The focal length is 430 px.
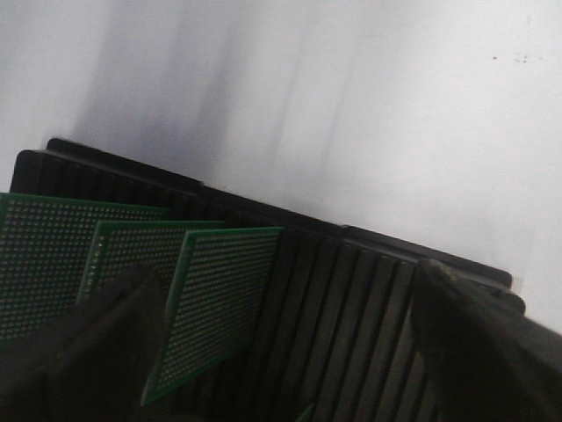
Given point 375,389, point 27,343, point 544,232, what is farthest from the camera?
point 544,232

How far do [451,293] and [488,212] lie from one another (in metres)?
0.168

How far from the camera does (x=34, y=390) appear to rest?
64 millimetres

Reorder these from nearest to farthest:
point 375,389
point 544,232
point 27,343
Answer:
point 27,343 → point 375,389 → point 544,232

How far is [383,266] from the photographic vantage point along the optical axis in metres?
0.207

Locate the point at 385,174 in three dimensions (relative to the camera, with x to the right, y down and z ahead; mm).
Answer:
(59, -10, 245)

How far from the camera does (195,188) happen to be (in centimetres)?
24.3

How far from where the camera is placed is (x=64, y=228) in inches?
6.84

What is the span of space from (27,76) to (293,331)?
21.4cm

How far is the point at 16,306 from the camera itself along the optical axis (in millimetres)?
165

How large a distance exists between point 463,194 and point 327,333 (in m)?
0.108

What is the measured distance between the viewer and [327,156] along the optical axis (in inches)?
9.73

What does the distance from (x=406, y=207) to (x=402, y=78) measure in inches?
2.89

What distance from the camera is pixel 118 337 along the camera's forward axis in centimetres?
8.6

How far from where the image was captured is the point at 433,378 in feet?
0.326

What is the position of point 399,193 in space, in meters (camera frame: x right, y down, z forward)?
(0.067, 0.001, 0.243)

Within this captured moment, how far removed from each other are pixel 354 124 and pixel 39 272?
0.564 ft

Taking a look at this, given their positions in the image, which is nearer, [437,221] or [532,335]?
[532,335]

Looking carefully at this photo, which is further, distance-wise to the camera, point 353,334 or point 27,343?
point 353,334

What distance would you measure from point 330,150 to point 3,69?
0.202m

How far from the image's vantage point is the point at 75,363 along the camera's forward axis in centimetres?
7.3

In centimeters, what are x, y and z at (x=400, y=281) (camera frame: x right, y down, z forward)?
(5.7, 4.3, 20.6)

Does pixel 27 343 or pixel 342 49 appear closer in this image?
pixel 27 343
